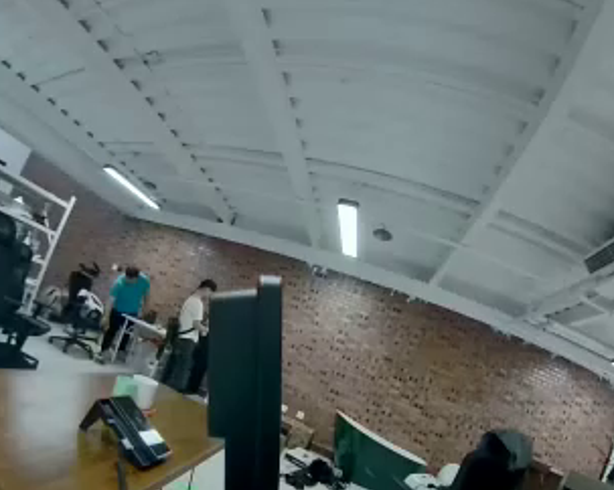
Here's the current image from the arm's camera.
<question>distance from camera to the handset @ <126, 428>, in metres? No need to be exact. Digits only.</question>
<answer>0.5</answer>
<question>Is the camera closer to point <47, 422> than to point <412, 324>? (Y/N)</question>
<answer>Y</answer>
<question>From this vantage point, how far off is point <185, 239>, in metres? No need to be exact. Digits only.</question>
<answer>4.5</answer>
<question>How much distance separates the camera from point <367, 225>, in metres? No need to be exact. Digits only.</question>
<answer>3.5</answer>
